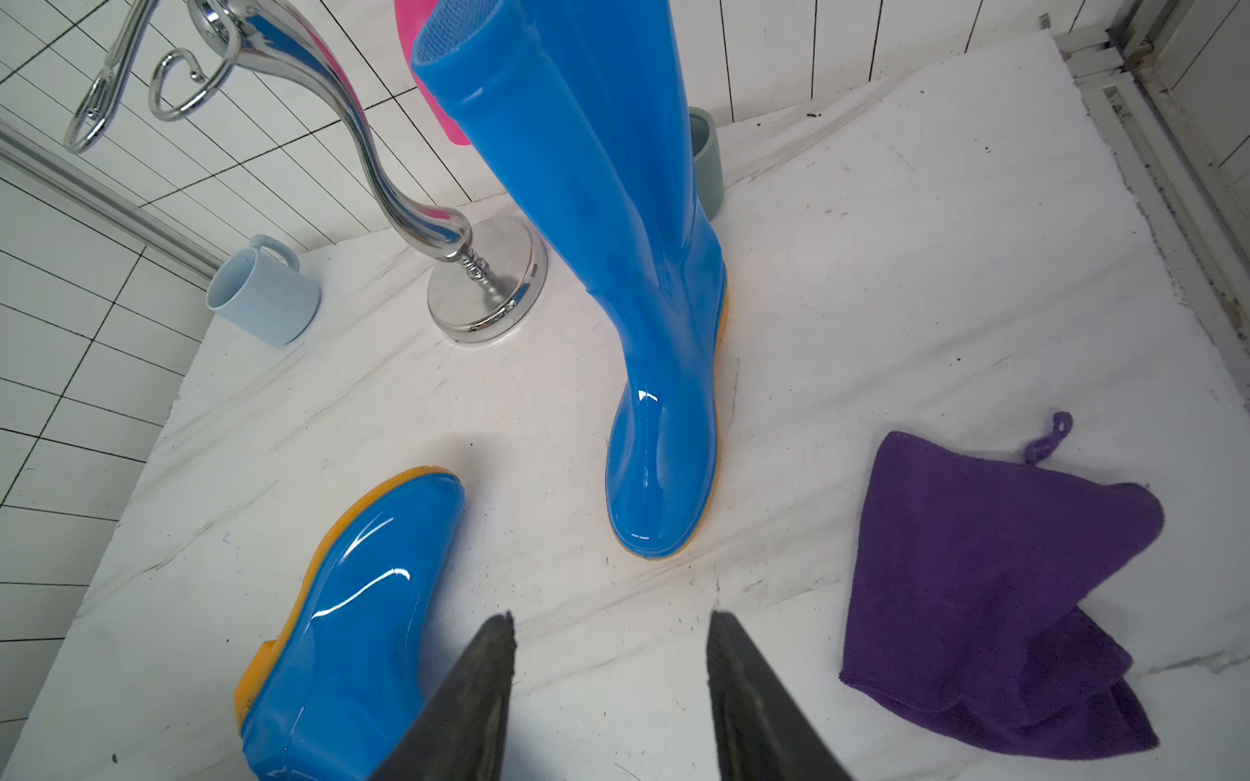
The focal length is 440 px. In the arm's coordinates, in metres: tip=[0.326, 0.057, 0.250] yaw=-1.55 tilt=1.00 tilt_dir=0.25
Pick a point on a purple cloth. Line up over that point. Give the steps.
Purple cloth: pixel (991, 543)
Spot straight below the gripper: (730, 645)
Error right in the image: about 0.145 m
Error up in the image: about 0.045 m
Image right, in the arm's axes = (cos(yaw), sin(yaw)) = (cos(-1.55), sin(-1.55)) = (0.021, -1.000)
Image up, in the arm's axes = (-sin(yaw), cos(yaw)) = (1.000, 0.021)
Move = error right * image right + error up * image up = 0.145 * (0.021, -1.000) + 0.045 * (1.000, 0.021) = (0.048, -0.144) m
Goal = tip + move = (0.326, 0.057) + (0.048, -0.144) = (0.374, -0.087) m
Distance to move = sqrt(0.048^2 + (-0.144)^2) = 0.152 m
Lined up before the move (within 0.02 m)? 0.152 >= 0.02, so no
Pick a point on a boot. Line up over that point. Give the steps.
Boot: pixel (553, 77)
Spot straight below the gripper: (730, 645)
Error right in the image: about -0.017 m
Error up in the image: about 0.178 m
Image right, in the arm's axes = (cos(yaw), sin(yaw)) = (cos(-1.55), sin(-1.55)) = (0.021, -1.000)
Image up, in the arm's axes = (-sin(yaw), cos(yaw)) = (1.000, 0.021)
Move = error right * image right + error up * image up = -0.017 * (0.021, -1.000) + 0.178 * (1.000, 0.021) = (0.178, 0.021) m
Goal = tip + move = (0.326, 0.057) + (0.178, 0.021) = (0.504, 0.078) m
Distance to move = sqrt(0.178^2 + 0.021^2) = 0.179 m
Lined up before the move (within 0.02 m)? 0.179 >= 0.02, so no
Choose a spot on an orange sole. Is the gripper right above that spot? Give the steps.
Orange sole: pixel (267, 657)
Spot straight below the gripper: (730, 645)
Error right in the image: about -0.343 m
Error up in the image: about -0.010 m
Image right, in the arm's axes = (cos(yaw), sin(yaw)) = (cos(-1.55), sin(-1.55)) = (0.021, -1.000)
Image up, in the arm's axes = (-sin(yaw), cos(yaw)) = (1.000, 0.021)
Move = error right * image right + error up * image up = -0.343 * (0.021, -1.000) + (-0.010) * (1.000, 0.021) = (-0.017, 0.343) m
Goal = tip + move = (0.326, 0.057) + (-0.017, 0.343) = (0.309, 0.400) m
Distance to move = sqrt((-0.017)^2 + 0.343^2) = 0.343 m
Lined up (within 0.02 m)? 0.343 >= 0.02, so no
